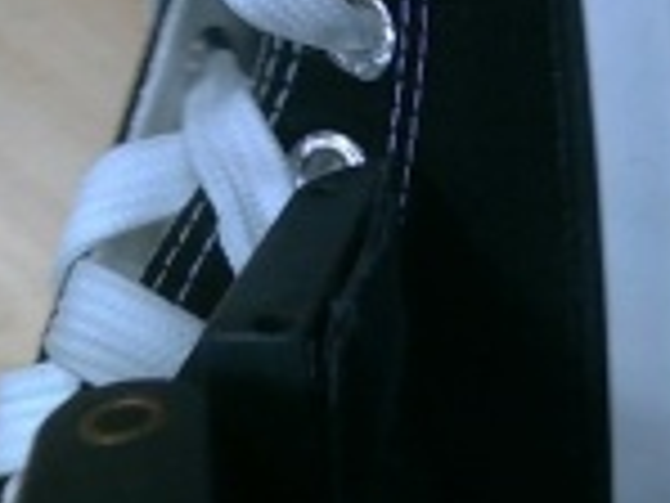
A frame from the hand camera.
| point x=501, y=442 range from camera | 8.8 centimetres. |
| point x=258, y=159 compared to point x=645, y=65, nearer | Point x=645, y=65. |
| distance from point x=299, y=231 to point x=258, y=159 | 2.5 centimetres. |
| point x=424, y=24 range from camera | 8.9 centimetres. |
